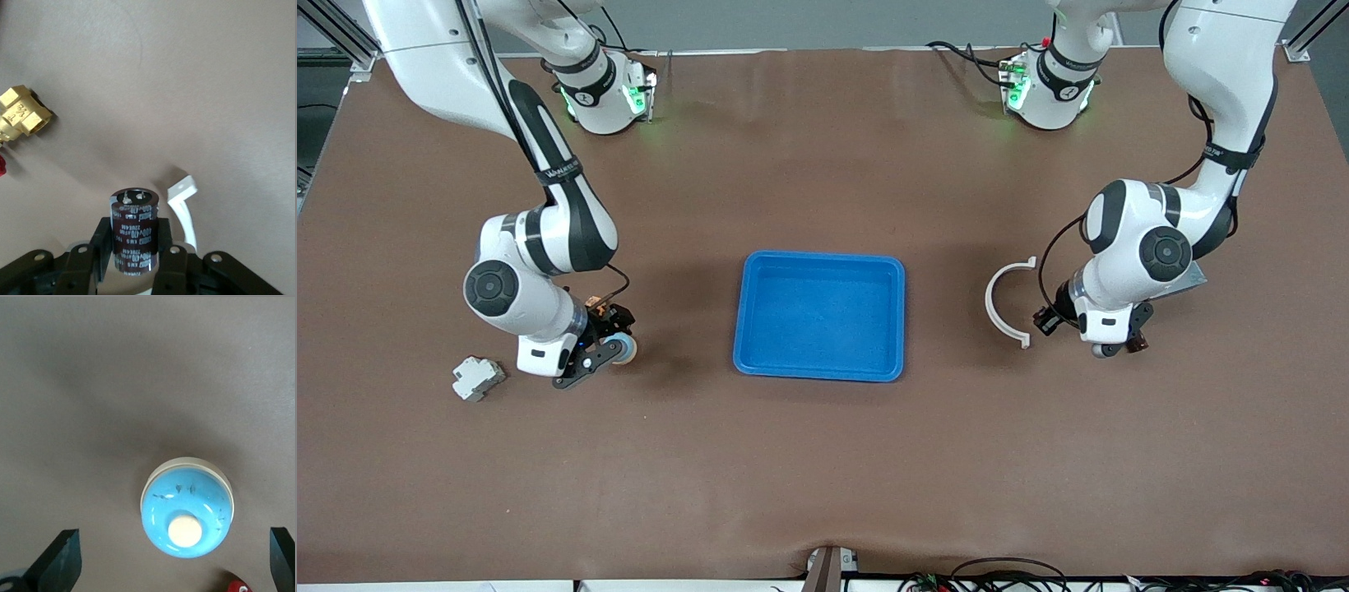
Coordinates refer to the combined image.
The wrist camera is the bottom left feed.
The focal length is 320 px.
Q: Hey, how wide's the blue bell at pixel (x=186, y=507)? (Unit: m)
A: 0.06 meters
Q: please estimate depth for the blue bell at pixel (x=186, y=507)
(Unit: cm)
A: 19 centimeters
